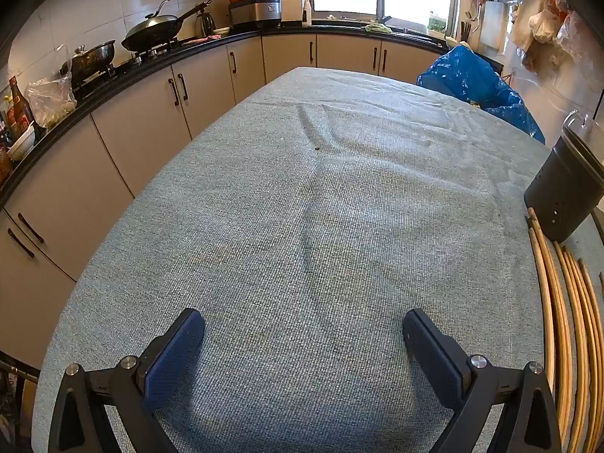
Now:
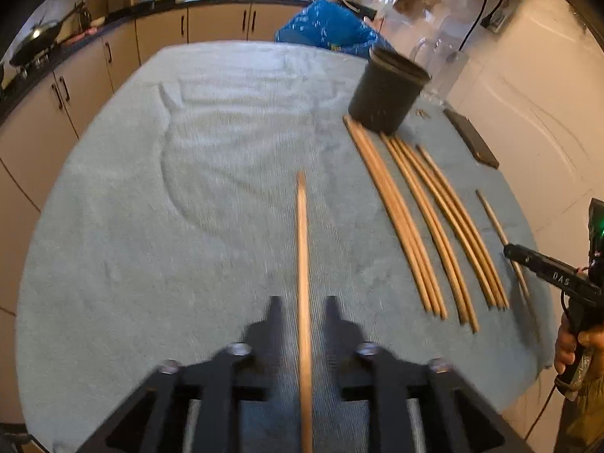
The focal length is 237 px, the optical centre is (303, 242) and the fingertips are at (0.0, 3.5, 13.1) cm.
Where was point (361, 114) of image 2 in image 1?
[540, 213]
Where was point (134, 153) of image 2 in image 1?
[262, 205]
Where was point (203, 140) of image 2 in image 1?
[371, 213]
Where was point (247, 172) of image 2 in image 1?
[433, 291]
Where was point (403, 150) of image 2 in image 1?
[572, 270]
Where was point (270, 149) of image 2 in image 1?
[460, 256]
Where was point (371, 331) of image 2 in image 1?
out of view
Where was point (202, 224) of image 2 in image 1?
[363, 377]
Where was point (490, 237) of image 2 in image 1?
out of view
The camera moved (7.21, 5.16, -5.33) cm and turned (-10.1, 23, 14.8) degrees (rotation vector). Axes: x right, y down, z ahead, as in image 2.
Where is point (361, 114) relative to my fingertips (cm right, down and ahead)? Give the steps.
In image 1: (540, 213)
Lens distortion: too large to triangulate
Estimated depth ≈ 25.7 cm
Right of the camera ≈ 7.1 cm
Down from the camera ≈ -15.8 cm
Offset = (right, down, depth) - fingertips = (7.1, -15.8, 25.7) - (0.0, 3.5, 13.1) = (7.1, -19.3, 12.6) cm
If I closed now, would that point be between the fingertips? no
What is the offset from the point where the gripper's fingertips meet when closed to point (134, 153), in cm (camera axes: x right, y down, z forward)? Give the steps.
In image 1: (262, 205)
Lens distortion: too large to triangulate
Estimated depth ≈ 17.9 cm
Right of the camera ≈ -16.8 cm
Down from the camera ≈ -8.8 cm
Offset = (right, down, depth) - fingertips = (-16.8, -8.8, 17.9) - (0.0, 3.5, 13.1) = (-16.8, -12.3, 4.8) cm
If I closed now, would that point be between the fingertips? no
